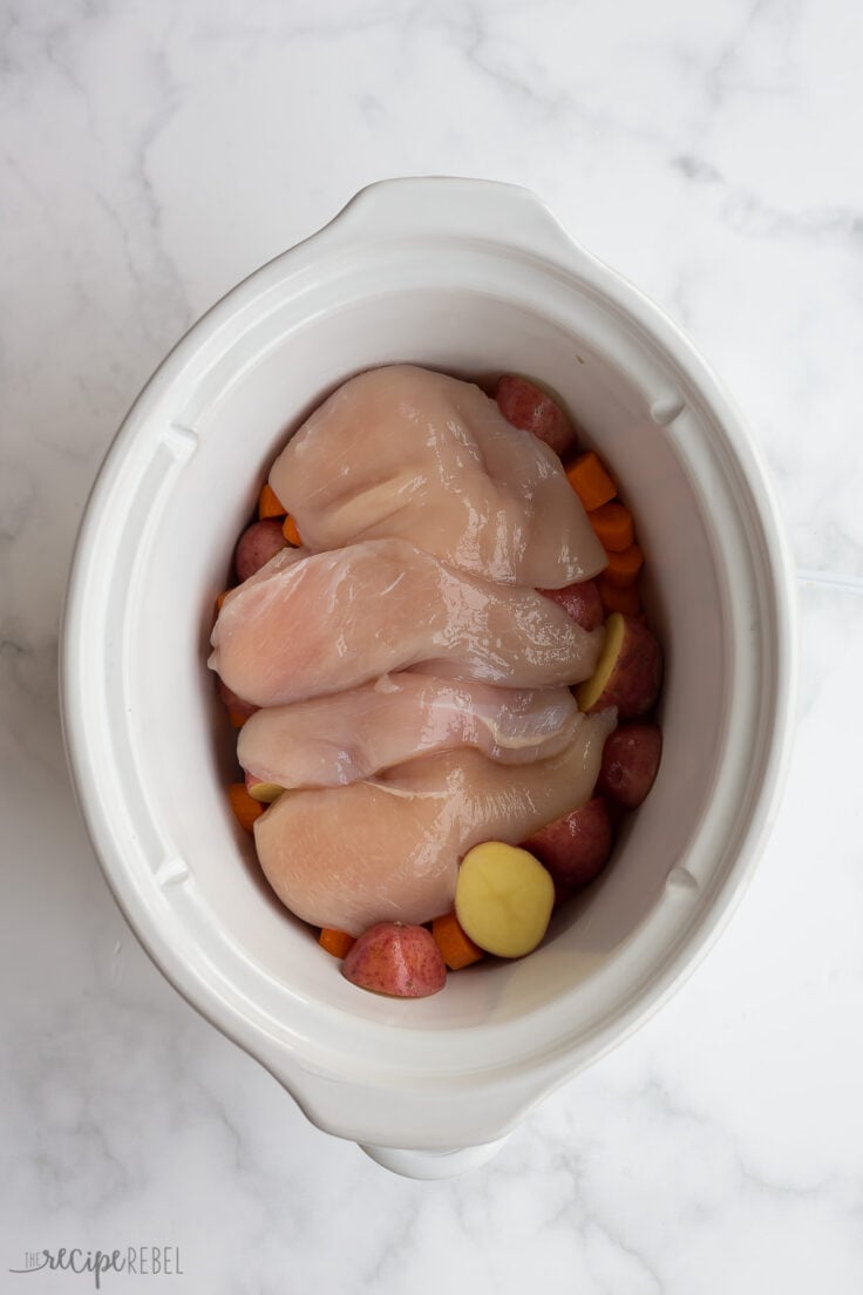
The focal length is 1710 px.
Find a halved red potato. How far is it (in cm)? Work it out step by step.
Position in the image: (624, 670)
Edges: (619, 718), (639, 621)
Size in pixels = sqrt((639 - 619)^2 + (718 - 621)^2) = 99 px
Physical size ≈ 4.3 cm
Depth = focal length * physical size / size in pixels = 1710 * 4.3 / 99 = 74.3 cm
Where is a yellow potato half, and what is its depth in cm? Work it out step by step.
Position in the image: (503, 899)
Edges: (488, 841), (520, 957)
Size in pixels = sqrt((520 - 488)^2 + (957 - 841)^2) = 120 px
Physical size ≈ 5.2 cm
Depth = focal length * physical size / size in pixels = 1710 * 5.2 / 120 = 74.1 cm
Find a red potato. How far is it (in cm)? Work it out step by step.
Position in the image: (396, 961)
Edges: (346, 956), (446, 968)
Size in pixels = sqrt((446 - 346)^2 + (968 - 956)^2) = 101 px
Physical size ≈ 4.2 cm
Depth = focal length * physical size / size in pixels = 1710 * 4.2 / 101 = 71.1 cm
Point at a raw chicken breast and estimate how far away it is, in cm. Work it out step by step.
Position in the image: (388, 625)
Edges: (217, 622), (602, 634)
Size in pixels = sqrt((602 - 217)^2 + (634 - 622)^2) = 385 px
Physical size ≈ 16.4 cm
Depth = focal length * physical size / size in pixels = 1710 * 16.4 / 385 = 72.8 cm
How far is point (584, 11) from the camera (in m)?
0.820
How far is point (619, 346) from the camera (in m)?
0.675
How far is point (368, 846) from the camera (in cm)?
72.8
